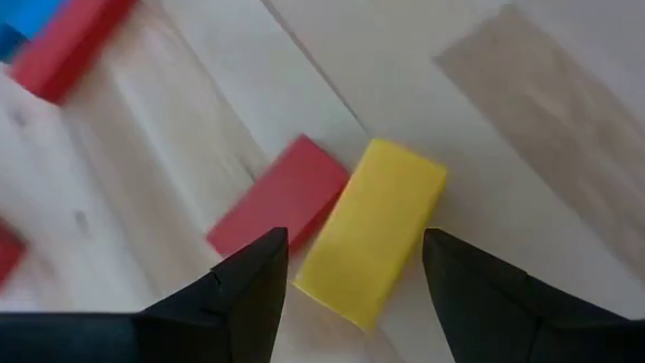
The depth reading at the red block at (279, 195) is 14 centimetres.
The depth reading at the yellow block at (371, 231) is 12 centimetres.
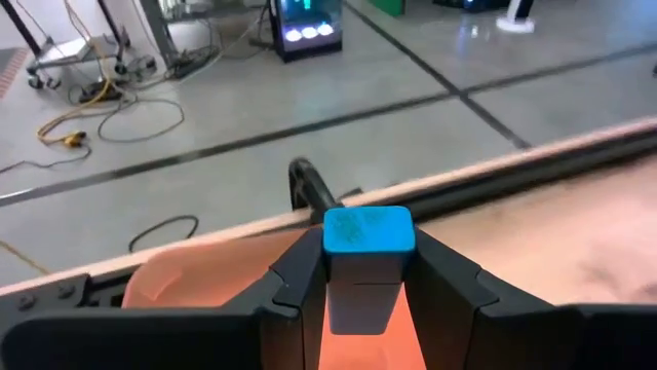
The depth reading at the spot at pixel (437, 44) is 252 centimetres.
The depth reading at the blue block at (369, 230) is 10 centimetres.
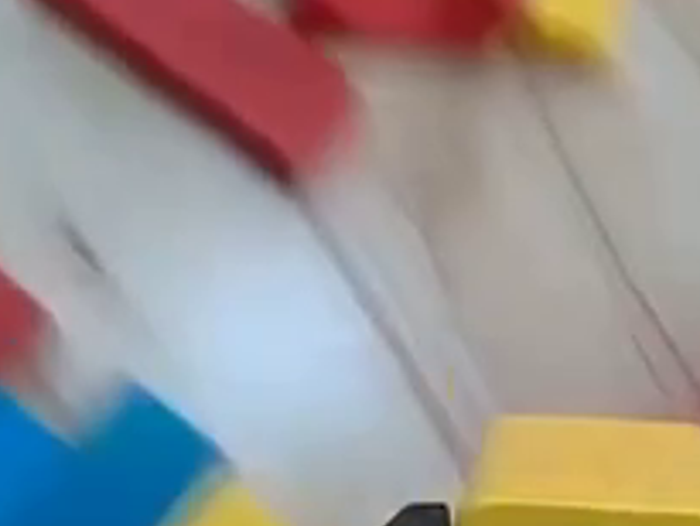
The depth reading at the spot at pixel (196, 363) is 28 centimetres.
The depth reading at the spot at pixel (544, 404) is 30 centimetres.
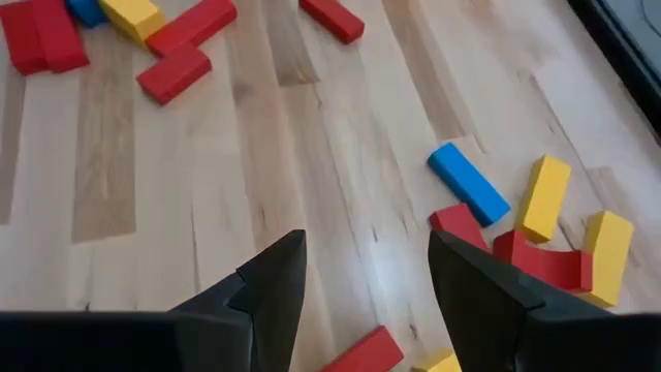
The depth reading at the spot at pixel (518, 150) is 31 centimetres.
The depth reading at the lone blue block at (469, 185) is 28 centimetres.
